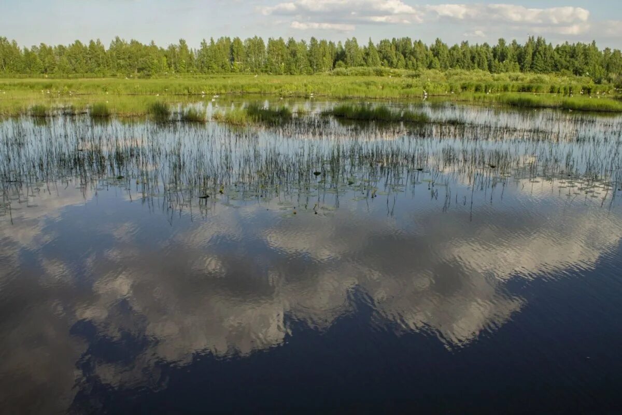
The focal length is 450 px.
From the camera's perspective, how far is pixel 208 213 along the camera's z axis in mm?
7531

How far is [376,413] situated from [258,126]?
46.7 feet

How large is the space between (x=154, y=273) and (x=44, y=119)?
15.9 meters

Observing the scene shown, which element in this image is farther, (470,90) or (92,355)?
(470,90)

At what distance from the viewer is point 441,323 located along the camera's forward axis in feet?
14.5

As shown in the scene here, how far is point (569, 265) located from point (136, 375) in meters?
5.20

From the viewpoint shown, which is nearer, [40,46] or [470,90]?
[470,90]

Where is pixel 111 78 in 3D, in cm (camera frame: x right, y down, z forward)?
(-2364, -1534, 5338)

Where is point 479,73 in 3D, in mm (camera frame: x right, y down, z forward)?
(20780, -16553, 55594)

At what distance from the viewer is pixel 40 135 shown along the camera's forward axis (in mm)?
13508

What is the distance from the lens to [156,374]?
3654 millimetres

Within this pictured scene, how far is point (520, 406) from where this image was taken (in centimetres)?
339

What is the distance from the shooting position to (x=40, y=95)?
2873cm

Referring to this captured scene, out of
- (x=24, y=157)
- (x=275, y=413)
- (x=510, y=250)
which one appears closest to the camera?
(x=275, y=413)

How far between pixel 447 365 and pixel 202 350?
212 centimetres

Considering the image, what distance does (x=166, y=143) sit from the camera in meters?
13.0

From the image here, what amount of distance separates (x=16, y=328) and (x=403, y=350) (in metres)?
3.59

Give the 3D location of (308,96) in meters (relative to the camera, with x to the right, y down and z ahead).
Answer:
(-0.22, -8.38, 34.09)

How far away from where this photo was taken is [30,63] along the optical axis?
212 ft

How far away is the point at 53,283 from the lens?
5105 millimetres

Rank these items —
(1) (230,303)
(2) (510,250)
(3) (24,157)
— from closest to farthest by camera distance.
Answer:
(1) (230,303) → (2) (510,250) → (3) (24,157)

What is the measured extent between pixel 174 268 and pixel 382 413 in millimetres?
3205

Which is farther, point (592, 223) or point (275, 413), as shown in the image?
point (592, 223)
